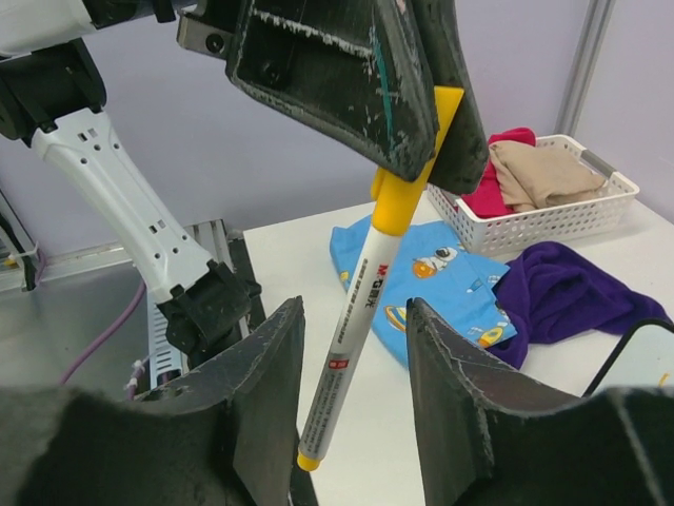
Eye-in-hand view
The camera is separated from the spot at pixel x=136, y=217 by 45cm.
The camera is separated from the spot at pixel x=129, y=353 by 61cm.
The camera is separated from the spot at pixel x=149, y=271 by 46cm.
The camera is separated from the spot at pixel x=390, y=112 by 12cm.
The camera is separated from the spot at pixel x=39, y=124 by 42cm.
